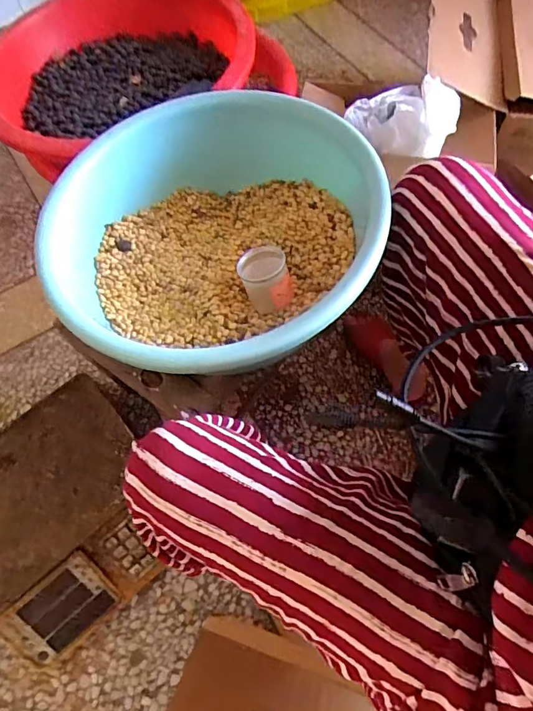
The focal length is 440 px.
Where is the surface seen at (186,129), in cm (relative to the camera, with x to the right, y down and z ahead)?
(-11.2, -31.6, 62.1)

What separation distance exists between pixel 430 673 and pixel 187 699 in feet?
1.16

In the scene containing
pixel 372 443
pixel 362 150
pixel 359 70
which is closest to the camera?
pixel 362 150

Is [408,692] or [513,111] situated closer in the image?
[408,692]

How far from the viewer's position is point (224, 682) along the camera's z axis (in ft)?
1.82

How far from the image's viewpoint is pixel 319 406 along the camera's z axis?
865mm

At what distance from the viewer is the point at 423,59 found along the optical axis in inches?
54.91

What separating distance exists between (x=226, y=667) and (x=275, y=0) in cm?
184.5

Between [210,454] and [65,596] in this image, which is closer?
[210,454]

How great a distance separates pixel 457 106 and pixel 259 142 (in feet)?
1.45

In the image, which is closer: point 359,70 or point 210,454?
point 210,454

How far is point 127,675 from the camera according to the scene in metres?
0.70

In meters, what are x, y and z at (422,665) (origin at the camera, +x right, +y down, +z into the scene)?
(0.109, 0.217, 0.310)

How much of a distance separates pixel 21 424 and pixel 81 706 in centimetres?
45.6

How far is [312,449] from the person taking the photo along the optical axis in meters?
0.82

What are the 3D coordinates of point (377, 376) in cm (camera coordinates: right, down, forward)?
(21.3, 4.1, 85.4)

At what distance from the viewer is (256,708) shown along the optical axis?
53.8 centimetres

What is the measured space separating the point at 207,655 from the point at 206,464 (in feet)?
1.28

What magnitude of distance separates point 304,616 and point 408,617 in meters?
0.07

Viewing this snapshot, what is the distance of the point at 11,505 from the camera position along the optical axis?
2.340 ft

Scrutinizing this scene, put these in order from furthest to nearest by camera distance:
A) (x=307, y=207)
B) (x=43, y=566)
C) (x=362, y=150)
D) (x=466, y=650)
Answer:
(x=43, y=566) > (x=307, y=207) > (x=362, y=150) > (x=466, y=650)

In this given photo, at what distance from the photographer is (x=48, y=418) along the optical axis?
0.78m

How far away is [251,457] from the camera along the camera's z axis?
13.96 inches
